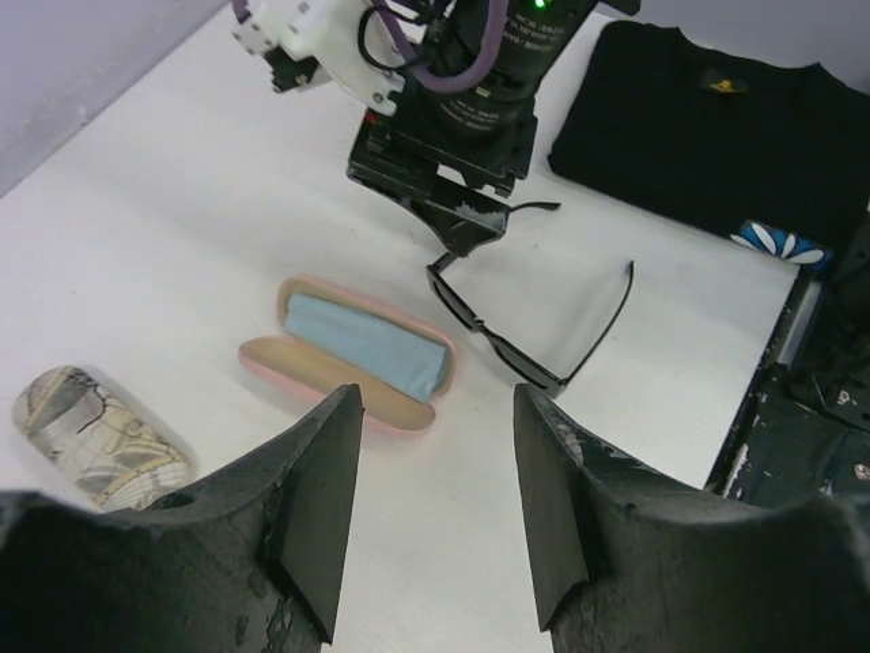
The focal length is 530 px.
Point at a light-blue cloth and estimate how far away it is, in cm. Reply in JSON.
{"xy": [394, 354], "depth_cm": 41.5}
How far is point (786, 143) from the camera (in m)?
0.487
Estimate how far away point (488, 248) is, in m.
0.480
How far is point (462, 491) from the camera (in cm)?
39.3
